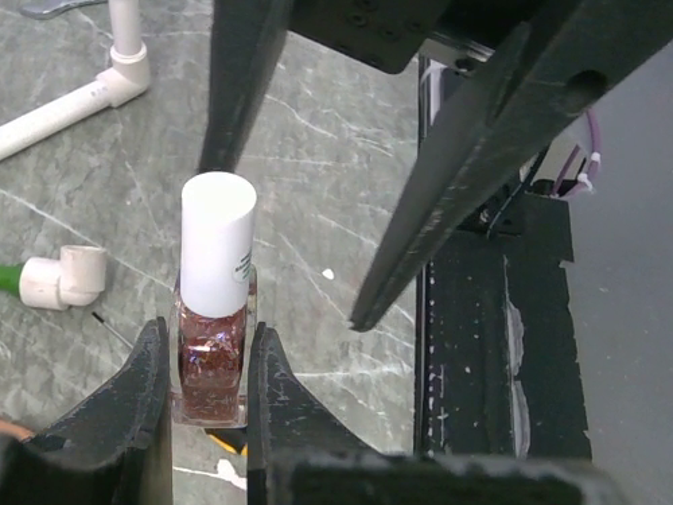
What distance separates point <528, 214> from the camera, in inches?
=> 21.5 in from the camera.
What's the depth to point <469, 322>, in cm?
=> The camera is 47.9 cm from point <469, 322>.
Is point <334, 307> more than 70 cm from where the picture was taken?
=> Nope
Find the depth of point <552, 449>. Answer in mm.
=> Point <552, 449> sits about 433 mm away.
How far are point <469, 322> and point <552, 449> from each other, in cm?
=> It's about 10.7 cm.
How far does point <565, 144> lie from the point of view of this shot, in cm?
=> Its depth is about 60.1 cm.
